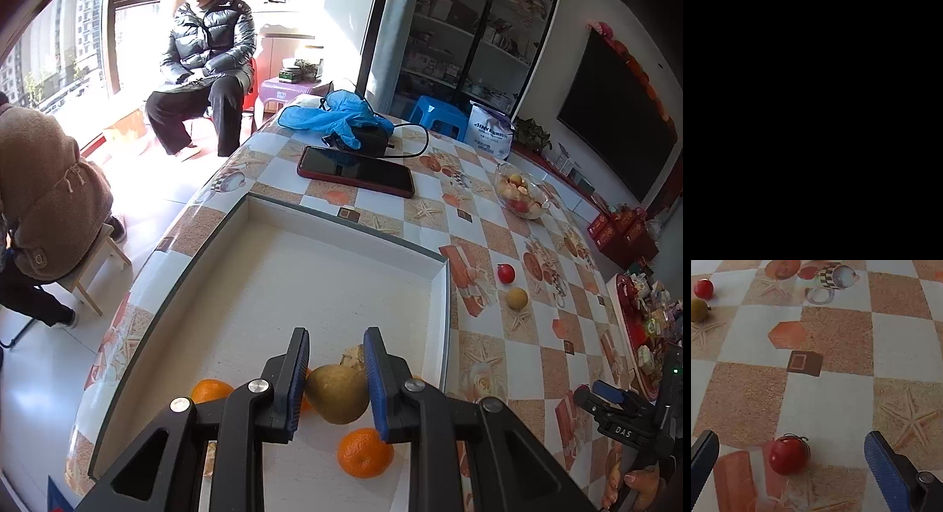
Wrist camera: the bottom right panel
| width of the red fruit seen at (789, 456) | 2.3cm |
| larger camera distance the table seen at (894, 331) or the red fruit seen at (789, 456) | the table |
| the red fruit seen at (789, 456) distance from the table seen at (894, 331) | 13.1cm |
